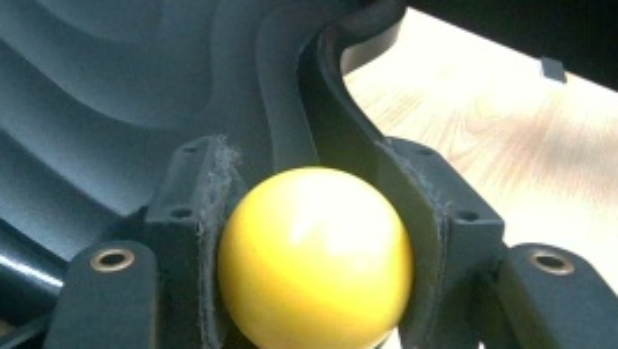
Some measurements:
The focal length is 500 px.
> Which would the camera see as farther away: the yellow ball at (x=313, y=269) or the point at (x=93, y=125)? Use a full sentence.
Of the yellow ball at (x=313, y=269) and the point at (x=93, y=125), the camera is farther from the point at (x=93, y=125).
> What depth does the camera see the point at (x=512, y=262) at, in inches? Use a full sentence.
Along the camera's viewing axis, the point at (x=512, y=262) is 2.8 inches out.
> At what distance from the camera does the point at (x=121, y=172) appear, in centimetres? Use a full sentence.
The z-distance from the camera to the point at (x=121, y=172) is 11.4 centimetres.
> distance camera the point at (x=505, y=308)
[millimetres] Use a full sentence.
The depth of the point at (x=505, y=308) is 71 millimetres.
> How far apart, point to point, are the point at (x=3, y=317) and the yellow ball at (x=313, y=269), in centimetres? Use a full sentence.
Between the point at (x=3, y=317) and the yellow ball at (x=313, y=269), the distance is 4.7 centimetres.
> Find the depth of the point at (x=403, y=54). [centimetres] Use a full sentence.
In this image, the depth of the point at (x=403, y=54) is roughly 47.9 centimetres.
